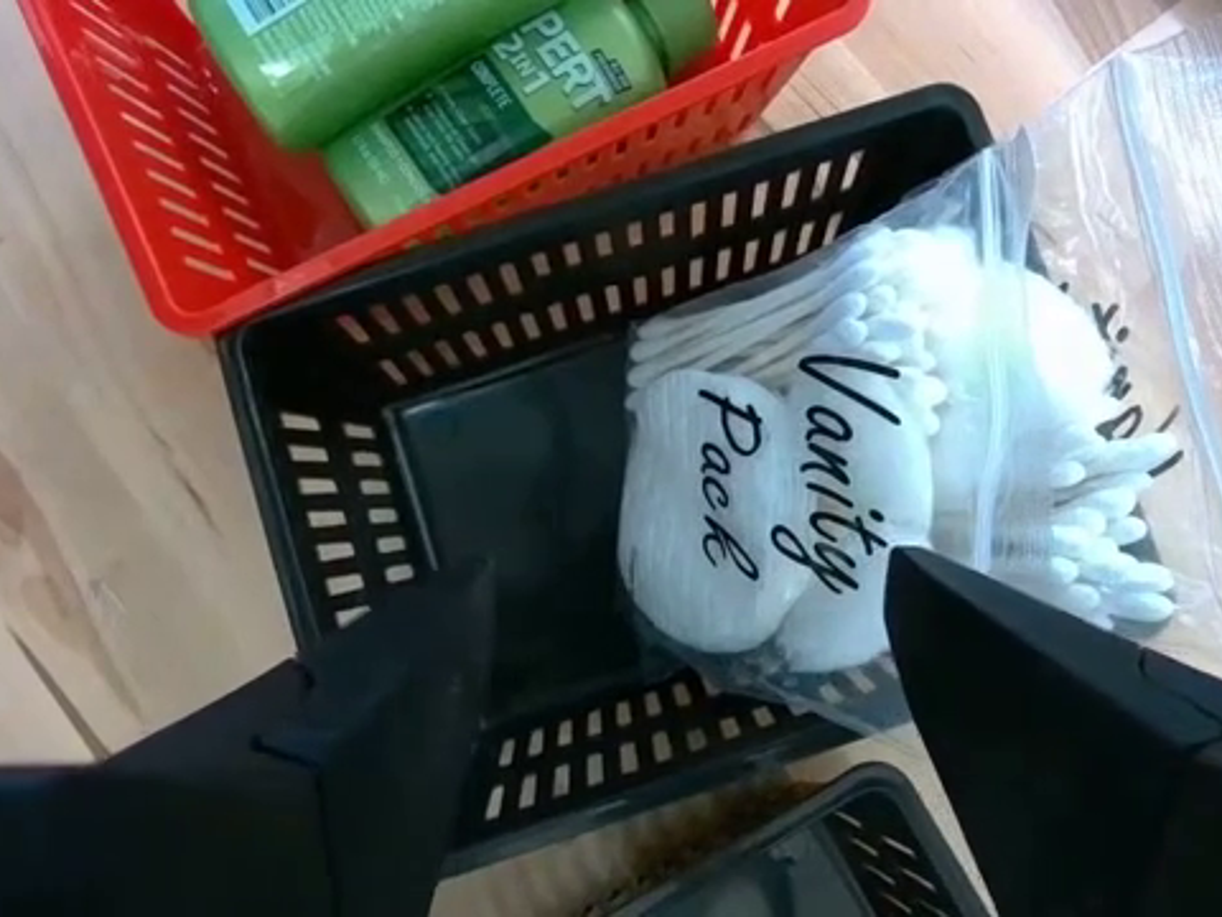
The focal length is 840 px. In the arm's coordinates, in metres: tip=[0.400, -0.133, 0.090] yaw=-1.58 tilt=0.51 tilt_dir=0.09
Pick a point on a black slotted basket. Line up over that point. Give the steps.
Black slotted basket: pixel (316, 485)
Where the gripper would land: (699, 591)
Offset right in the picture ≈ -0.078 m
Offset up in the picture ≈ 0.021 m
Picture right, in the arm's axes = (cos(yaw), sin(yaw)) = (cos(-1.58), sin(-1.58)) = (-0.009, -1.000)
Picture up, in the arm's axes = (-sin(yaw), cos(yaw)) = (1.000, -0.009)
Move = offset right × picture right + offset up × picture up = -0.078 × (-0.009, -1.000) + 0.021 × (1.000, -0.009) = (0.022, 0.078) m
Goal = tip + move = (0.400, -0.133) + (0.022, 0.078) = (0.422, -0.055) m
Length of the move = √(0.022² + 0.078²) = 0.081 m
Lined up before the move (within 0.02 m)? 0.081 ≥ 0.02, so no
